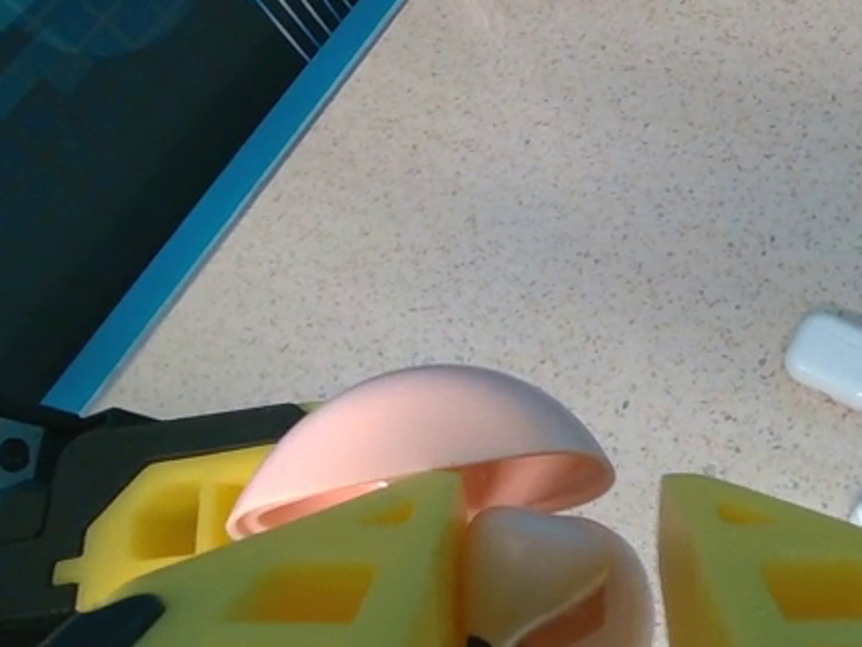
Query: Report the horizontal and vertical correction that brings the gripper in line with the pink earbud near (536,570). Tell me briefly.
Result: Roughly 3 mm left and 2 mm down.
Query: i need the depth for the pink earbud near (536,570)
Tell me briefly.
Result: The camera is 88 mm from the pink earbud near (536,570).
